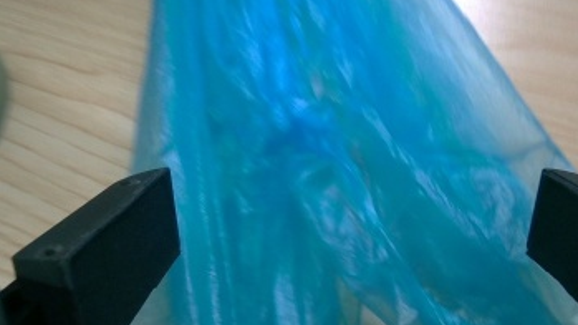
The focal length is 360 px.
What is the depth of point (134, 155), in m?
0.14
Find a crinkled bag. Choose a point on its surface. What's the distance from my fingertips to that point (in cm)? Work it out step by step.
Where the fingertips would meet: pixel (350, 178), depth ≈ 11.2 cm
Crinkled bag: pixel (337, 164), depth ≈ 14.4 cm
Ahead = object depth - fingertip depth = 14.4 - 11.2 = 3.2 cm
Right of the fingertips ≈ -0.3 cm
Down from the fingertips ≈ -0.3 cm
Distance = sqrt(ahead^2 + right^2 + down^2) = sqrt(3.2^2 + (-0.3)^2 + (-0.3)^2) = 3.2 cm
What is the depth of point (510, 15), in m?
0.20
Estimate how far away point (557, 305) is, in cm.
12.1
